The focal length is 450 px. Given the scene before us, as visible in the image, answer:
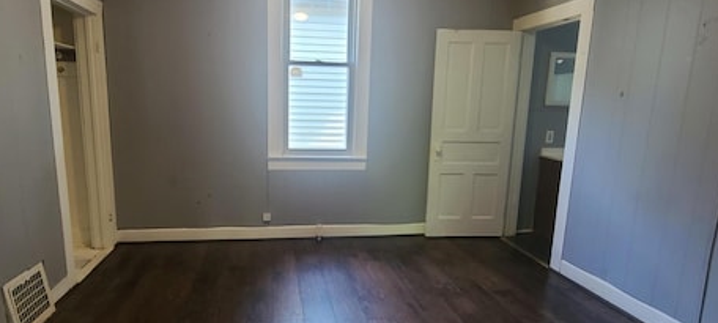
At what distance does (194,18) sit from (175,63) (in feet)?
1.40

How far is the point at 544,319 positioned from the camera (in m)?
2.90

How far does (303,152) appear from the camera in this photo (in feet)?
14.1

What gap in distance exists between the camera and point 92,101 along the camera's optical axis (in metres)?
3.61

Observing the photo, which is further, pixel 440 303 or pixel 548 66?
pixel 548 66

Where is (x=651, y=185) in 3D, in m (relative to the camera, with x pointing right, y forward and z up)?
(1.82, 2.92, -0.15)

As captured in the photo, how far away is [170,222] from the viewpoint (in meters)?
4.11

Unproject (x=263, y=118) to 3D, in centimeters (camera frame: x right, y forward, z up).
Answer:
(-89, 414, 39)

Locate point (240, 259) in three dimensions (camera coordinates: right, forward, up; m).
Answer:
(-1.02, 3.74, -0.83)

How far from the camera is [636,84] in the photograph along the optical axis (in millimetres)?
3055

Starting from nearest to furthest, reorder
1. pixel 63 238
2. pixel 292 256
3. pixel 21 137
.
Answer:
pixel 21 137 < pixel 63 238 < pixel 292 256

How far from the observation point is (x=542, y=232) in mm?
4638

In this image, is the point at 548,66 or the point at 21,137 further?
the point at 548,66

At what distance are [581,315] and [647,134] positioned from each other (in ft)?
4.03

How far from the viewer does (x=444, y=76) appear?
4.36 m

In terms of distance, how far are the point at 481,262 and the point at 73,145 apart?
3.64 metres

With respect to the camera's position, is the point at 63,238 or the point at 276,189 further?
the point at 276,189

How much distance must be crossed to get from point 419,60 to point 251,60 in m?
1.58

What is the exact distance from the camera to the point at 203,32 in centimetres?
395

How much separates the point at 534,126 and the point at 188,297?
3.61 m

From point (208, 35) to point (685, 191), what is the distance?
3.67 metres

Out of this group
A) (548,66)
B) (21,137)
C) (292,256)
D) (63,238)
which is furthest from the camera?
(548,66)

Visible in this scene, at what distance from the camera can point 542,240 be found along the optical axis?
4570 mm
